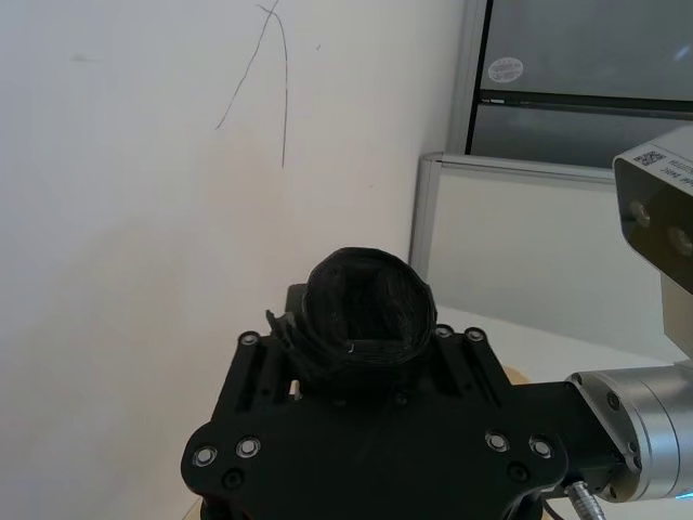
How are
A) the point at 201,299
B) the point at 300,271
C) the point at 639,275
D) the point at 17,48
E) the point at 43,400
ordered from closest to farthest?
the point at 17,48 → the point at 43,400 → the point at 201,299 → the point at 300,271 → the point at 639,275

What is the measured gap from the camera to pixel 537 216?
0.934 meters

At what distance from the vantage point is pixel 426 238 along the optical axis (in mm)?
1039

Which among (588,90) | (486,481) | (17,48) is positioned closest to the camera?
(486,481)

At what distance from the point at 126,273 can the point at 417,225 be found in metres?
0.854

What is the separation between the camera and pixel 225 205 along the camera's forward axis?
1.064 feet

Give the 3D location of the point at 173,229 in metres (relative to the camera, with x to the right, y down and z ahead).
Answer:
(-0.110, -0.021, 0.272)

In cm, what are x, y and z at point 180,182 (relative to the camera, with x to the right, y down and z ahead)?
(-10.4, -5.0, 26.7)

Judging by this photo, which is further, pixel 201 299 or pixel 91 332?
pixel 201 299

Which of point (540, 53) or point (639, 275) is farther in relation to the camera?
point (540, 53)

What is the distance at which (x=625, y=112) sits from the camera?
114.5 cm

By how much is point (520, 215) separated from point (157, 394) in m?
0.860

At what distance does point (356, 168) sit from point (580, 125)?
93.7cm

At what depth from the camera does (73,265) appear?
0.207 metres

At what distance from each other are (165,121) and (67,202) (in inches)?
2.90

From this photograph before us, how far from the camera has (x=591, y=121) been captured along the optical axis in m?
1.180

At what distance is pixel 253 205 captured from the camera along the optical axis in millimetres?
352

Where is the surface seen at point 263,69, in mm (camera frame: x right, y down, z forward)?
(-62, -146, 322)

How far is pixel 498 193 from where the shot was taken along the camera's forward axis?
0.949 m

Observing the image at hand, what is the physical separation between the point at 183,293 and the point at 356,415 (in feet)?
0.667

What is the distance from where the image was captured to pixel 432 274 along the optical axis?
1.067m

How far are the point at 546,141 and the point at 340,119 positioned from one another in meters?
0.980
